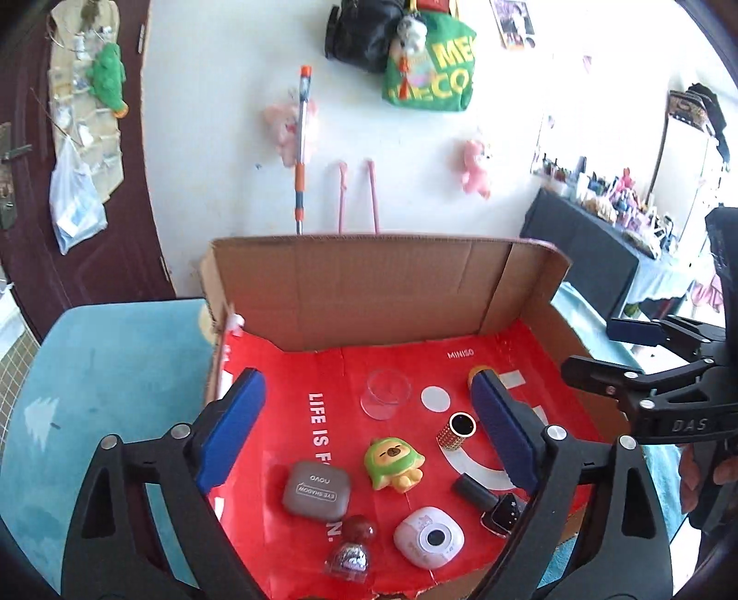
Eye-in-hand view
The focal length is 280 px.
Operator: Work out how far pixel (402, 321) is from the camera's viewpoint. Report lengths in m.
Robot: 0.299
Operator: How far off is pixel (258, 177) from whoever took this picture, in m?
Robot: 1.005
Operator: distance camera pixel (408, 162)
Report lengths in m.
Robot: 1.049
Operator: Let me know the depth of pixel (339, 251). Report lengths in m.
Robot: 0.232
Operator: Find the depth of pixel (563, 347). Report lengths in m.
Robot: 0.264
